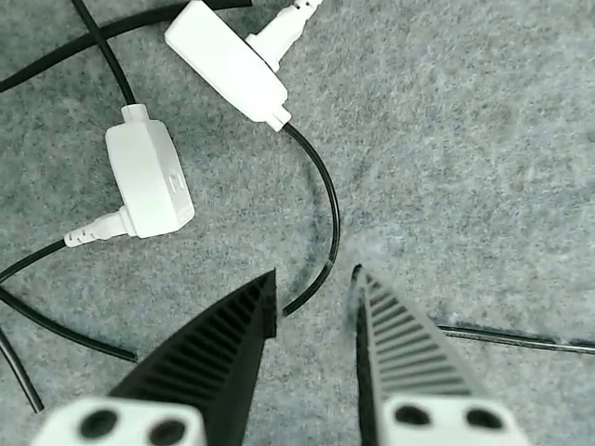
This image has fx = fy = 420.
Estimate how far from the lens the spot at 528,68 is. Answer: 17.2 centimetres
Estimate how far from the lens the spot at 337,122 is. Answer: 18.5 centimetres
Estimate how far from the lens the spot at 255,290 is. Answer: 12.3 centimetres
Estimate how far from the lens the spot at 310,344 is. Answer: 21.8 centimetres
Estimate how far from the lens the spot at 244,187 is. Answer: 19.8 centimetres
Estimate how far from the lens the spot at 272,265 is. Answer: 20.8 centimetres
